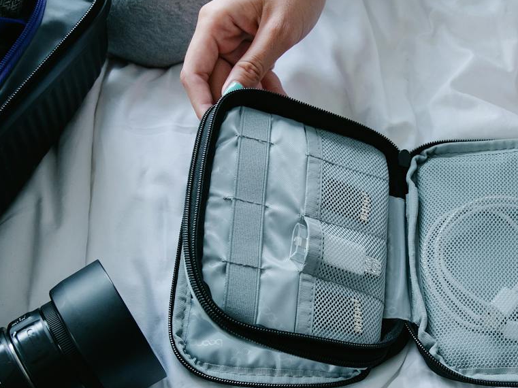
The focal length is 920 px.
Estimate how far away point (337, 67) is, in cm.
67.3
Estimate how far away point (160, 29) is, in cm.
66.9
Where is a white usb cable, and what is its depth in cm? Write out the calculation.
Pixel: (462, 295)
Edges: (468, 202), (489, 333)
Size in the image = sqrt((489 - 468)^2 + (333 - 202)^2) = 133 px
Real size ≈ 8.3 cm
Distance from the camera = focal length * real size / size in the image = 920 * 8.3 / 133 = 57.4 cm
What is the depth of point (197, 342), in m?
0.552
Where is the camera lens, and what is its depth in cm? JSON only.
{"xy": [62, 356], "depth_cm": 51.4}
